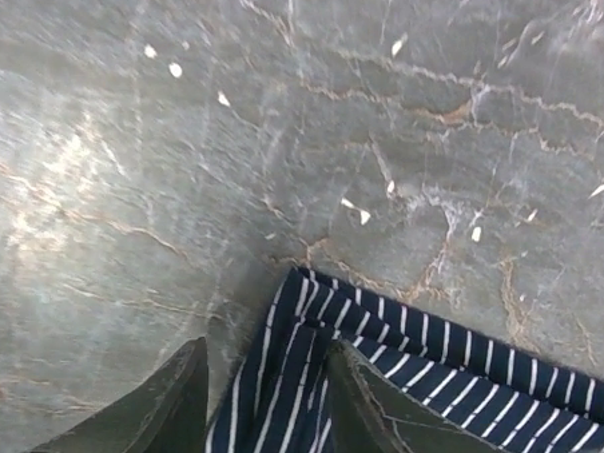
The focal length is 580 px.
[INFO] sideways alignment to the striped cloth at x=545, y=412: right 8.2 centimeters
